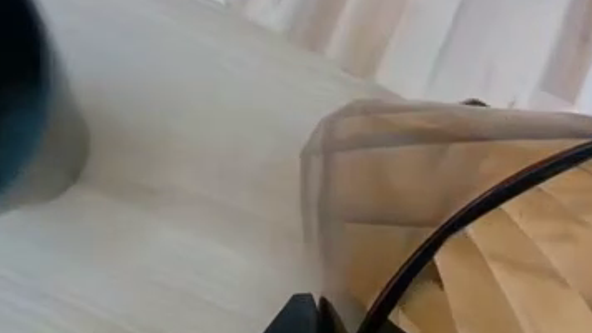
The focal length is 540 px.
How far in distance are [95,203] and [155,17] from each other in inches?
3.82

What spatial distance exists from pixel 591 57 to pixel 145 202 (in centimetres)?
43.5

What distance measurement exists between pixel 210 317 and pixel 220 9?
0.512 feet

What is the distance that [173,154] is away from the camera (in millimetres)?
268

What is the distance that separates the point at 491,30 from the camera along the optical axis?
19.07 inches

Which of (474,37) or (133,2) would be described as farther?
(474,37)

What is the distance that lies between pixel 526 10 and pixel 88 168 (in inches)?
16.03

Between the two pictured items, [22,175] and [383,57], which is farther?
[383,57]

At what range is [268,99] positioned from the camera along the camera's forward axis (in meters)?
0.284

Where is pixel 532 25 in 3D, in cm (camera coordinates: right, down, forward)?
(20.7, -12.2, 49.5)

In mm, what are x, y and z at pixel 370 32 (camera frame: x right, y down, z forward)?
(60, -108, 456)

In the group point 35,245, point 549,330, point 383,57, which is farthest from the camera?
point 383,57

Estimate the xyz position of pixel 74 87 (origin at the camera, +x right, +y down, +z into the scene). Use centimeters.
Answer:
(-10.7, -3.8, 25.9)

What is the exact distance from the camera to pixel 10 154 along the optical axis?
9.49 inches

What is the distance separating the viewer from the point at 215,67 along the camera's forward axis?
0.278 meters

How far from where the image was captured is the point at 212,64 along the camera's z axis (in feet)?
0.913

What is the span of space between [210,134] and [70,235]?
0.084m

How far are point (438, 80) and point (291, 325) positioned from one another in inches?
16.16

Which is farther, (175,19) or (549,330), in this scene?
(175,19)

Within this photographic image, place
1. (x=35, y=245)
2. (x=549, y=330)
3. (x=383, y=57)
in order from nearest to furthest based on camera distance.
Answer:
(x=549, y=330)
(x=35, y=245)
(x=383, y=57)

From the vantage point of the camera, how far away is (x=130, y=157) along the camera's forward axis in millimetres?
262

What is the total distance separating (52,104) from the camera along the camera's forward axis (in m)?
0.133

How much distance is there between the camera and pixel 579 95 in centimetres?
50.1
